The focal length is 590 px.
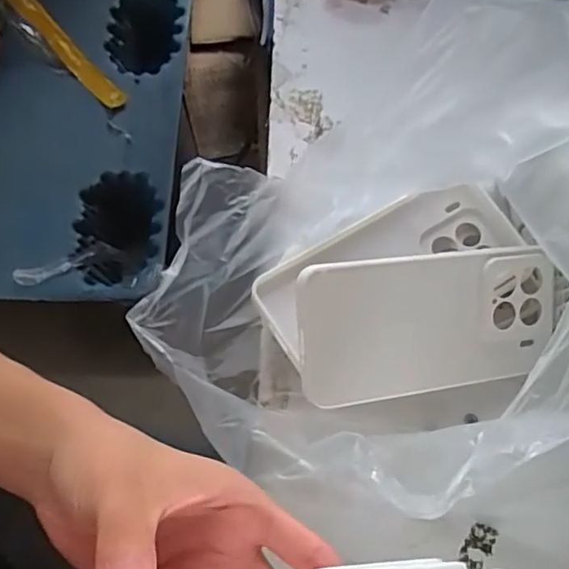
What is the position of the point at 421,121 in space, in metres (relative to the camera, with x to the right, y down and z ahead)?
(0.073, -0.084, 0.328)

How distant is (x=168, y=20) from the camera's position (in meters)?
1.279

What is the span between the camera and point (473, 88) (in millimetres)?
306

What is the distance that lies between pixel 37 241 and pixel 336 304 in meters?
0.886

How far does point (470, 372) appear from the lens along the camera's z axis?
32.6 centimetres

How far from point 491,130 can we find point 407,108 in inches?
1.80

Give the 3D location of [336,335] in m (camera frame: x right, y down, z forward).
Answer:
(0.027, 0.027, 0.304)

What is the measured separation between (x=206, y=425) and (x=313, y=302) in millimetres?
89

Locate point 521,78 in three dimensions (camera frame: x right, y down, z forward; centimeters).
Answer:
(11.3, -9.6, 29.5)

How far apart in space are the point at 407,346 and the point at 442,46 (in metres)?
0.145

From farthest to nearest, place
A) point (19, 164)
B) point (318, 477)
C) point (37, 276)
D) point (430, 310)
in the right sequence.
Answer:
point (19, 164)
point (37, 276)
point (430, 310)
point (318, 477)

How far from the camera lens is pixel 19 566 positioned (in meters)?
0.363

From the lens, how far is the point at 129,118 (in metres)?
1.167

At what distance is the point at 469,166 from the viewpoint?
34.1cm

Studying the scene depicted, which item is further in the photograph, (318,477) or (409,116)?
(409,116)

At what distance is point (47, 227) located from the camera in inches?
42.26

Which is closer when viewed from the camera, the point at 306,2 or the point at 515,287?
the point at 515,287

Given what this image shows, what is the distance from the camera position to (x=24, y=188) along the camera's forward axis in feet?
3.709

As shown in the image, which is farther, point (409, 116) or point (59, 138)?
point (59, 138)

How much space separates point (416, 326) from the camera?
1.043 ft

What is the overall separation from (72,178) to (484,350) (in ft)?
3.171

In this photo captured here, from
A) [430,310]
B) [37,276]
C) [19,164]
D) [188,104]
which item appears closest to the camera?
[430,310]
